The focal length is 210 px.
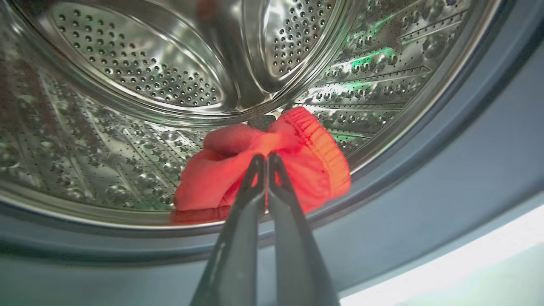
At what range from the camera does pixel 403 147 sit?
193 mm

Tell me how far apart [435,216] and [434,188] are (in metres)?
0.02

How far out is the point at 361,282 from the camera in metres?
0.16

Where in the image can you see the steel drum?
(128, 76)

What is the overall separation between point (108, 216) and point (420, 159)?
251 mm

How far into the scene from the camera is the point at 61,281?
10.9cm

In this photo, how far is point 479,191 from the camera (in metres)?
0.14

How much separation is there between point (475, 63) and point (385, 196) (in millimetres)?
126

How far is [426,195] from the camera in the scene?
164 mm

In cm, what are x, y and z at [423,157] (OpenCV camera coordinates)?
(13.0, 0.8, 17.5)

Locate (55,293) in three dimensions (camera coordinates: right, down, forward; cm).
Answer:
(-11.3, 7.6, 10.3)

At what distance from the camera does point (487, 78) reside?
142mm

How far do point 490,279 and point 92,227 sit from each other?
333 millimetres

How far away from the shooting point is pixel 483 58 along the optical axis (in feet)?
0.48

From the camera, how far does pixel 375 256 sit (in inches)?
6.64

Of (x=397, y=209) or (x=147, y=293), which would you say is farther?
(x=397, y=209)

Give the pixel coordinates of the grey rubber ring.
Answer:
[424, 204]

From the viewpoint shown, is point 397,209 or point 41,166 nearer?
point 41,166
